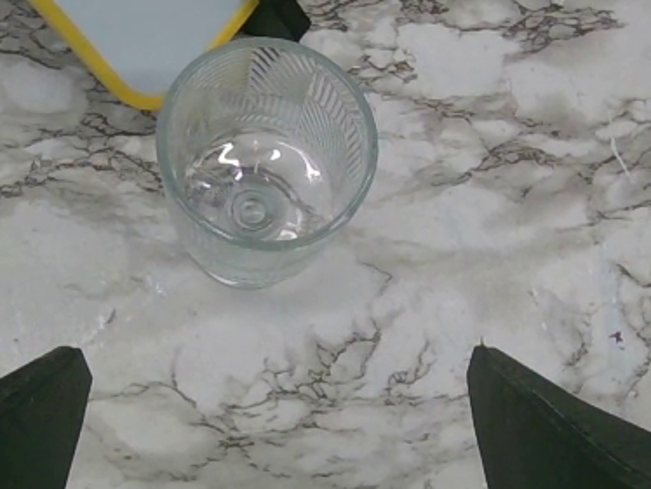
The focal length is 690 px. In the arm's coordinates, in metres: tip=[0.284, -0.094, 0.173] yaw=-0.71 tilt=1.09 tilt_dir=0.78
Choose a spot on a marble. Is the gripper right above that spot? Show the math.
Marble: pixel (603, 42)
Where the gripper would land: (239, 394)
Error right in the image ≈ 0.189 m
Error up in the image ≈ 0.186 m
Image right, in the arm's axes = (cos(yaw), sin(yaw)) = (cos(-0.71), sin(-0.71)) = (0.758, -0.652)
Image up, in the arm's axes = (-sin(yaw), cos(yaw)) = (0.652, 0.758)
Move = error right · image right + error up · image up = 0.189 · (0.758, -0.652) + 0.186 · (0.652, 0.758) = (0.265, 0.018) m
New position = tip + move = (0.284, -0.094) + (0.265, 0.018) = (0.549, -0.076) m
Length of the move = √(0.265² + 0.018²) = 0.266 m
Lined up (within 0.02 m)? 0.266 ≥ 0.02, so no
